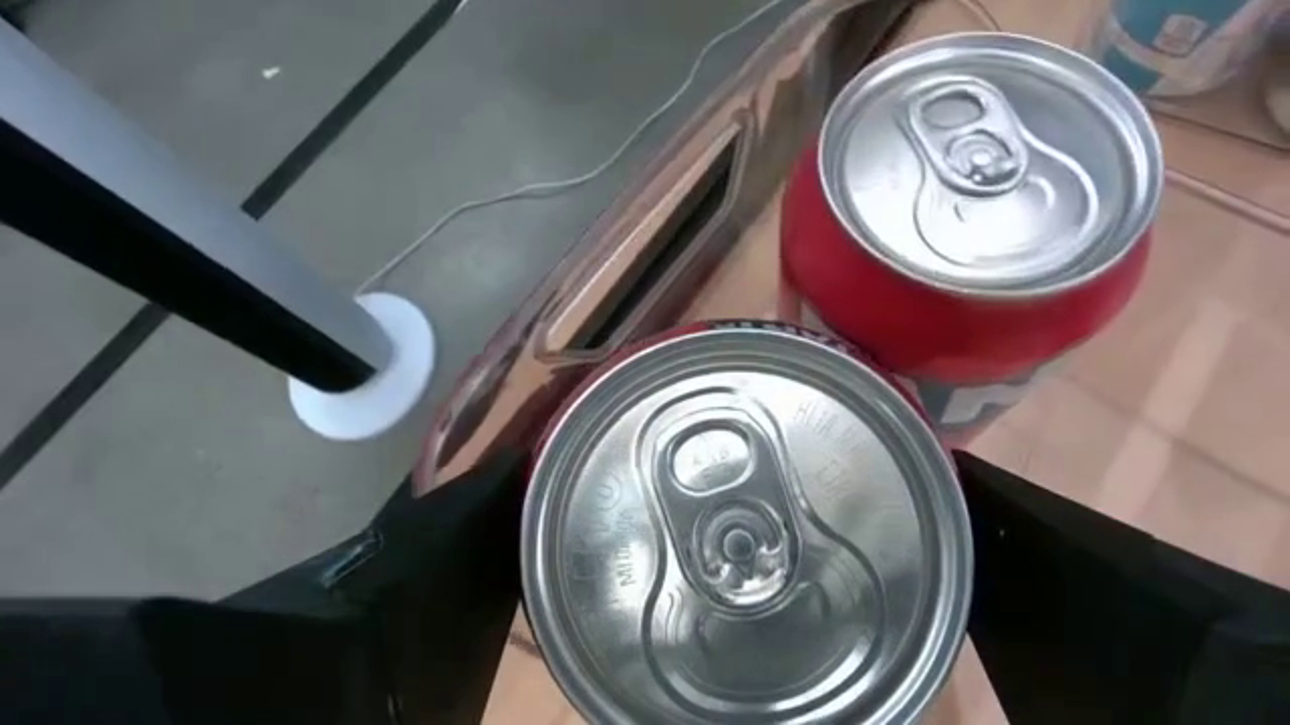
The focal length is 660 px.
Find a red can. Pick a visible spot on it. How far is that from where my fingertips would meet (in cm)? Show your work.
Where the fingertips would meet: at (711, 484), depth ≈ 11.0 cm
Red can: at (978, 180), depth ≈ 10.7 cm
Forward = object depth - fingertip depth = 10.7 - 11.0 = -0.3 cm
Right of the fingertips ≈ 4.4 cm
Down from the fingertips ≈ -5.1 cm
Straight-line distance = √(forward² + right² + down²) = √((-0.3)² + 4.4² + (-5.1)²) = 6.7 cm
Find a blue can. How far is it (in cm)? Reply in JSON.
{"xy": [1176, 47], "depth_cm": 22.3}
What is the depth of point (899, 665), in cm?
7.5
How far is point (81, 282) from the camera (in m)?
1.356
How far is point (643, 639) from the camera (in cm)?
7.9
